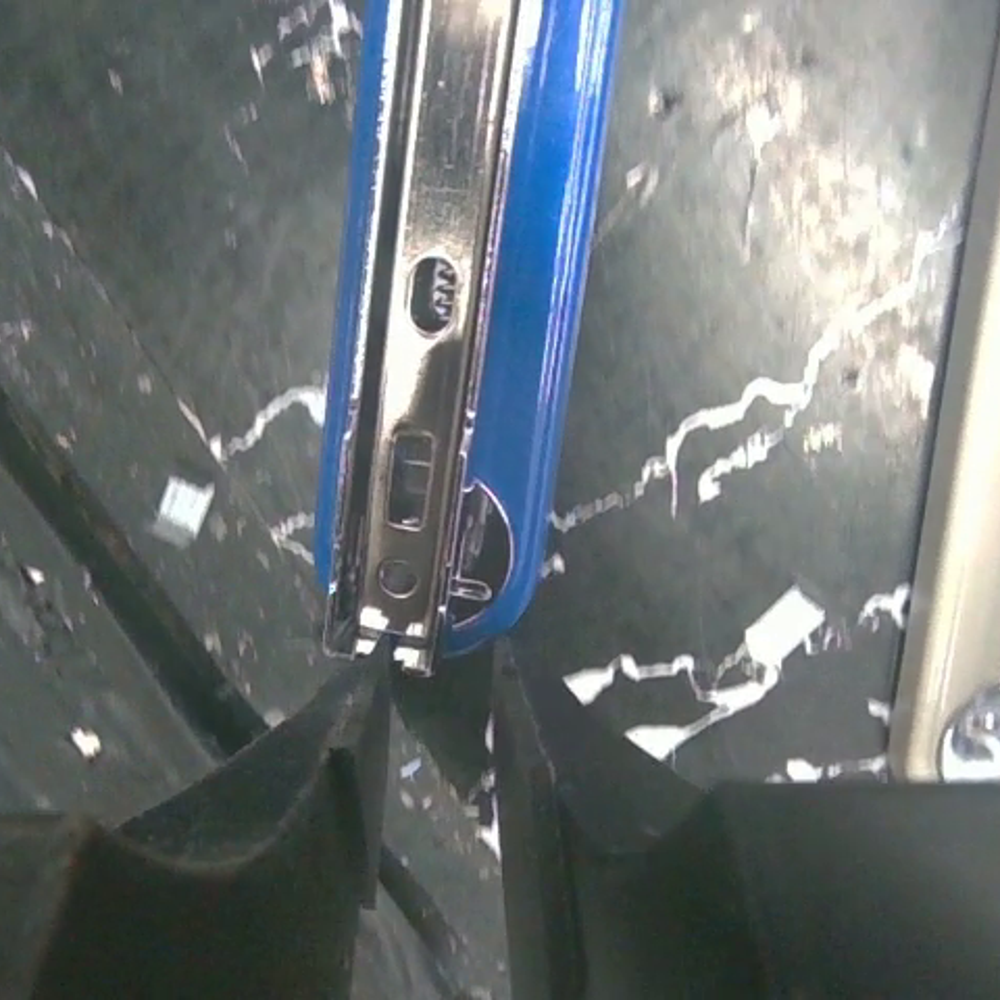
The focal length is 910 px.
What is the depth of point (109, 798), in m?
0.181
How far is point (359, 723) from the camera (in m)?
0.106
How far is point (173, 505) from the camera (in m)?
0.163
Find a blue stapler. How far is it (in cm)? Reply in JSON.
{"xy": [486, 71], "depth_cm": 9.9}
